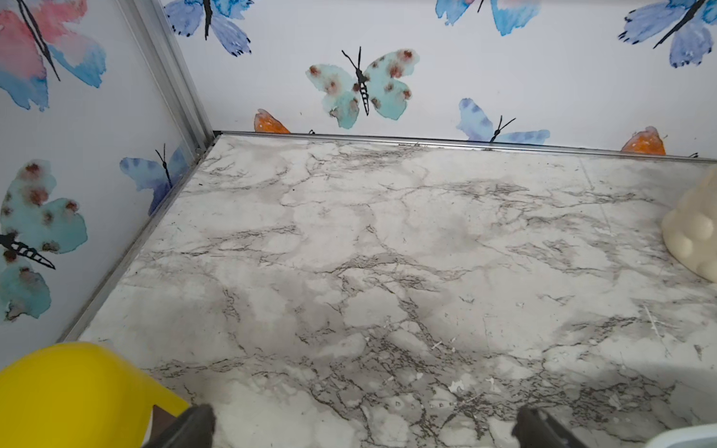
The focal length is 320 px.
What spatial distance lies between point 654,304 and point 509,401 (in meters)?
0.177

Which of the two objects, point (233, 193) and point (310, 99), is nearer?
point (233, 193)

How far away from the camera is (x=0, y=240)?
29.7 cm

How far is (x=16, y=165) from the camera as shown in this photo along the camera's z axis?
306 mm

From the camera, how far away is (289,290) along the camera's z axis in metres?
0.320

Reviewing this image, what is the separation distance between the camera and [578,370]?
259 millimetres

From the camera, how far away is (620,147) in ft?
1.507

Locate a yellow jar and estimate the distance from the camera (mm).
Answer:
[43, 420], 142 mm

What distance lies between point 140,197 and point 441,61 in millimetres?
435

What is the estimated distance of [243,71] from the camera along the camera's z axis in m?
0.470

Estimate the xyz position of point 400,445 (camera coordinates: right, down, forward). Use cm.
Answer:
(3.1, 15.2, 22.8)

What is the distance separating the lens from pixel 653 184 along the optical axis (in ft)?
1.329

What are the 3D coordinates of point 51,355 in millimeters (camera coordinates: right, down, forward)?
(-154, 62, 160)

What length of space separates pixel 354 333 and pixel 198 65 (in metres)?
0.424

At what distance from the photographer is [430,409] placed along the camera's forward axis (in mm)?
243

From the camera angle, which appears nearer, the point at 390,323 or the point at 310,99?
the point at 390,323

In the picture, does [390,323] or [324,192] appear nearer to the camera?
[390,323]

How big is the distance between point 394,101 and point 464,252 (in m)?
0.237
